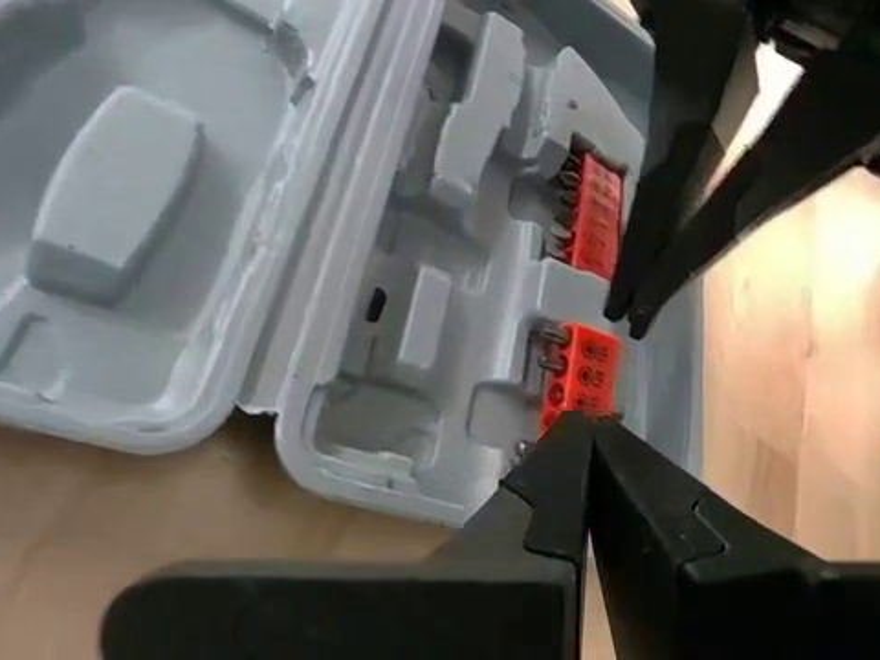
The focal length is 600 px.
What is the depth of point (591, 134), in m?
0.21
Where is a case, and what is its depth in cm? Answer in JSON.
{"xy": [248, 200], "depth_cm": 15.3}
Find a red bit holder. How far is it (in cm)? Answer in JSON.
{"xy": [582, 349], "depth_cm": 17.2}
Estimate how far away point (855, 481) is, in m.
0.27
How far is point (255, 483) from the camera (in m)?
0.14
